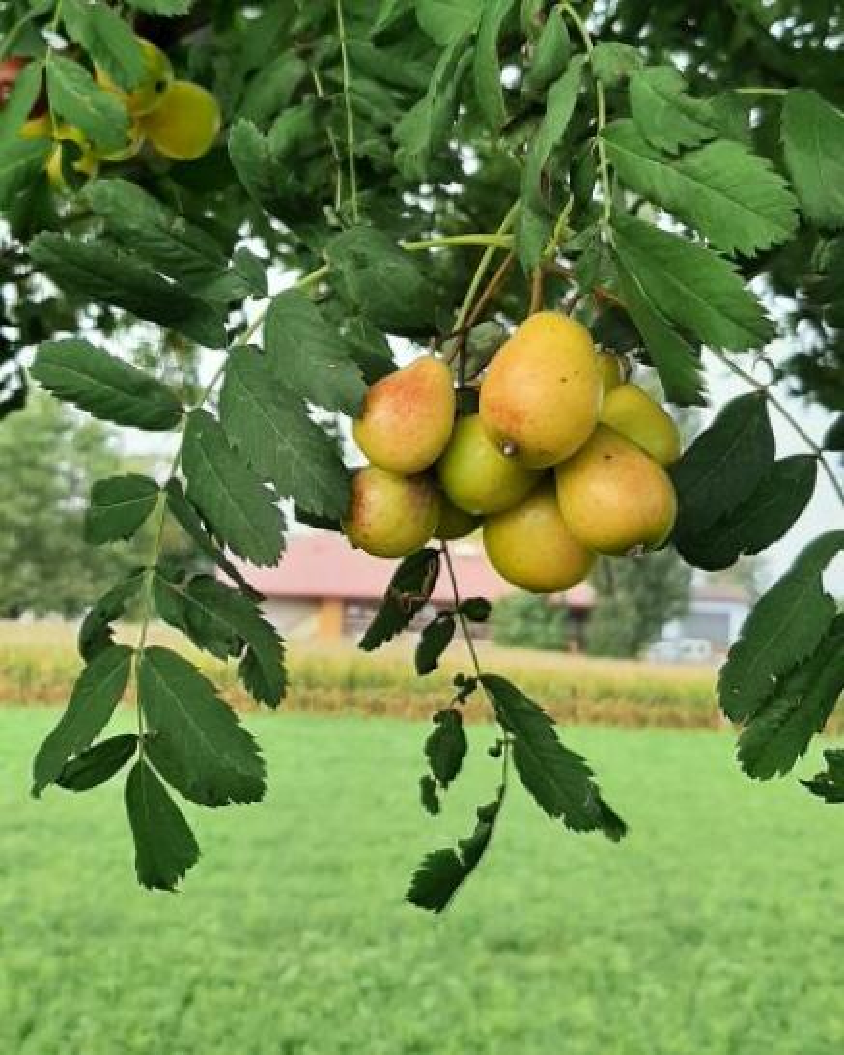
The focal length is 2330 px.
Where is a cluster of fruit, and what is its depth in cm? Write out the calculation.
Location: (518, 458)
Edge pixels: (356, 474), (676, 451)
Apparent size = √((676 − 356)² + (474 − 451)²) = 321 px
Physical size ≈ 7.3 cm
Depth = focal length × physical size ÷ apparent size = 2330 × 7.3 ÷ 321 = 53.0 cm
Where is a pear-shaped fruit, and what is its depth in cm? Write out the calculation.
Location: (543, 391)
Edge pixels: (526, 464), (561, 315)
Apparent size = √((561 − 526)² + (464 − 315)²) = 153 px
Physical size ≈ 3.3 cm
Depth = focal length × physical size ÷ apparent size = 2330 × 3.3 ÷ 153 = 50.3 cm
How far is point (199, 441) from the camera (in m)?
0.579
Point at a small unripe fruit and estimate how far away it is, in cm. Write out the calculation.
Location: (391, 513)
Edge pixels: (346, 514), (439, 511)
Apparent size = √((439 − 346)² + (514 − 511)²) = 93 px
Physical size ≈ 2.1 cm
Depth = focal length × physical size ÷ apparent size = 2330 × 2.1 ÷ 93 = 52.6 cm
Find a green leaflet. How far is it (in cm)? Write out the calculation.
Location: (126, 286)
Edge pixels: (31, 242), (225, 333)
Apparent size = √((225 − 31)² + (333 − 242)²) = 214 px
Physical size ≈ 5.3 cm
Depth = focal length × physical size ÷ apparent size = 2330 × 5.3 ÷ 214 = 57.7 cm
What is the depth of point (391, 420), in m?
0.527
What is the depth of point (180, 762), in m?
0.589
